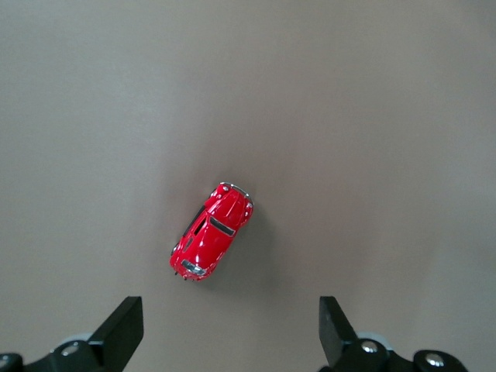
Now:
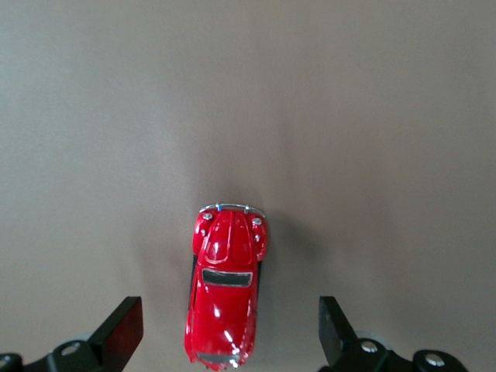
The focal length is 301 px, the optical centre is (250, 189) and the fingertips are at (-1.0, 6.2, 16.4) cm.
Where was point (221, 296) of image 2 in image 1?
[214, 235]
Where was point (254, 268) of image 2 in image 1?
[237, 229]
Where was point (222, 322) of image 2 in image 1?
[207, 250]
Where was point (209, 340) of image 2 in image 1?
[195, 256]
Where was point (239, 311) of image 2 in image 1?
[219, 248]
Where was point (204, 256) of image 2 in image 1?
[214, 209]
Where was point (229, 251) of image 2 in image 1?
[229, 214]
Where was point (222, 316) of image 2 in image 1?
[209, 247]
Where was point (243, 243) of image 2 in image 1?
[238, 213]
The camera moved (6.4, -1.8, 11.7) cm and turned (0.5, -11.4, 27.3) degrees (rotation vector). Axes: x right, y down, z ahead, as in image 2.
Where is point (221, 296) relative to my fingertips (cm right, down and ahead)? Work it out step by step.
In image 1: (214, 235)
Lens distortion: small
Corrected for the turn = (214, 235) rotated by (-0.5, 11.4, -27.3) degrees = (298, 235)
Parallax in x = 298 − 221 = 77 px
Pixels from centre = 298 − 250 = 48 px
Depth = (focal length × move right − pixels from centre × move ahead) ÷ parallax = (301 × 6.4 − 48 × 11.7) ÷ 77 = (1926.4 − 561.6) ÷ 77 = 1364.8 ÷ 77 = 17.7 cm
Right of the camera = (x − centre x) × depth ÷ focal length = (221 − 250) × 17.7 ÷ 301 = -1.7 cm
Down from the camera = (y − centre y) × depth ÷ focal length = (296 − 189) × 17.7 ÷ 301 = 6.3 cm
From the fingertips = (right, down, depth) − fingertips = (-1.7, 6.3, 17.7) − (-1.0, 6.2, 16.4) = (-0.7, 0.1, 1.3) cm
Between the fingers? maybe
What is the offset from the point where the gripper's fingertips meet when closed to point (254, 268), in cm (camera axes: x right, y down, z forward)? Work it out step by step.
In image 1: (237, 229)
Lens distortion: small
Corrected for the turn = (237, 229) rotated by (-0.5, 11.4, -27.3) degrees = (316, 220)
Parallax in x = 316 − 254 = 62 px
Pixels from centre = 316 − 250 = 66 px
Depth = (focal length × move right − pixels from centre × move ahead) ÷ parallax = (301 × 6.4 − 66 × 11.7) ÷ 62 = (1926.4 − 772.2) ÷ 62 = 1154.2 ÷ 62 = 18.6 cm
Right of the camera = (x − centre x) × depth ÷ focal length = (254 − 250) × 18.6 ÷ 301 = 0.2 cm
Down from the camera = (y − centre y) × depth ÷ focal length = (268 − 189) × 18.6 ÷ 301 = 4.9 cm
From the fingertips = (right, down, depth) − fingertips = (0.2, 4.9, 18.6) − (-1.0, 6.2, 16.4) = (1.2, -1.3, 2.2) cm
Between the fingers? no
